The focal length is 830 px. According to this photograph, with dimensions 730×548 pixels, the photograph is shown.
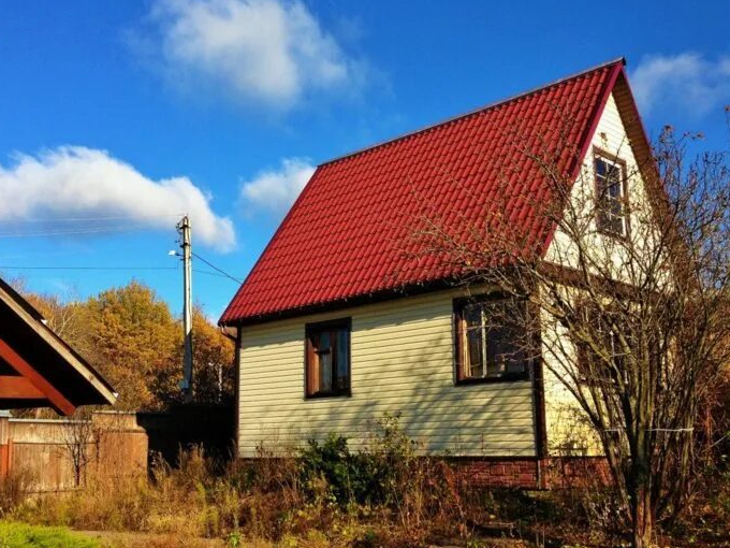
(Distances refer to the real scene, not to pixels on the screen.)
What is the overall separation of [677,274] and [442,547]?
453cm

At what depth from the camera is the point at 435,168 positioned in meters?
18.1

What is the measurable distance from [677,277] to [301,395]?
32.1ft

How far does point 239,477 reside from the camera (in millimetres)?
16519

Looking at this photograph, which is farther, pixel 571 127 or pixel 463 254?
pixel 571 127

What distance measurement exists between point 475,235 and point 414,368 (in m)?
5.16

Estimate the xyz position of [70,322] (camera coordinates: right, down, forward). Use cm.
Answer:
(-1775, 294, 4960)

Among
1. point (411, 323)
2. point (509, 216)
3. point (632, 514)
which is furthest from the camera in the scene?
point (411, 323)

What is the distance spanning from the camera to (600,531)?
33.5ft

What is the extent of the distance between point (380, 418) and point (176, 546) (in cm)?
641

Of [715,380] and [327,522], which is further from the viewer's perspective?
[327,522]

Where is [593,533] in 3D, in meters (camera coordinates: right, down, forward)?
(2.78, 3.16, 10.21)

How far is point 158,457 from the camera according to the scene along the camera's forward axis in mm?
21326

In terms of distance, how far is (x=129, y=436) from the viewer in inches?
814

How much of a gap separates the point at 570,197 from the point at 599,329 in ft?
5.74

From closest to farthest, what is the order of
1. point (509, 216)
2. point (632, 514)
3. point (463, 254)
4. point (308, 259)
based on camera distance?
1. point (632, 514)
2. point (463, 254)
3. point (509, 216)
4. point (308, 259)

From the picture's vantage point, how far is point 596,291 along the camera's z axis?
986 centimetres

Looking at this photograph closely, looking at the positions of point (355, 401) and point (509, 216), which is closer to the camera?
point (509, 216)

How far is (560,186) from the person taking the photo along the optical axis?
1030 cm

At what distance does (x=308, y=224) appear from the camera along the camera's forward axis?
20.2 meters

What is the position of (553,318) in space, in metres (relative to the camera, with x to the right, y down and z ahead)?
(2.30, 0.54, 10.20)

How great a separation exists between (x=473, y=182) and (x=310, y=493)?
6.84 metres

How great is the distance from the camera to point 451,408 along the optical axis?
49.2 ft
